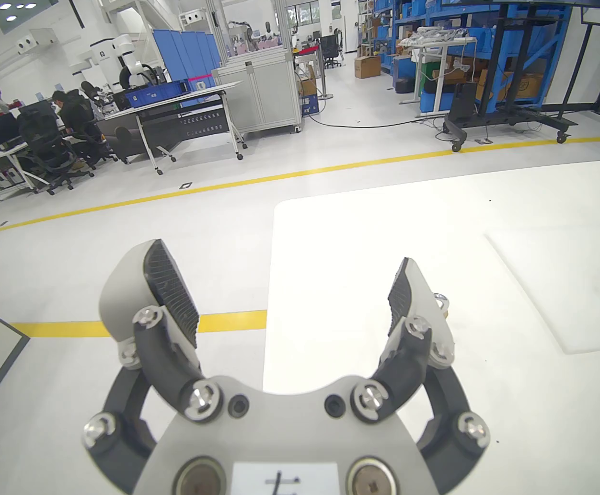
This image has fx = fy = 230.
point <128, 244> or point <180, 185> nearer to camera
point <128, 244>
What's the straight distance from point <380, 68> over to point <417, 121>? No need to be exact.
roughly 2.5 meters
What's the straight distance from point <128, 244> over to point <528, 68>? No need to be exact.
roughly 3.5 meters
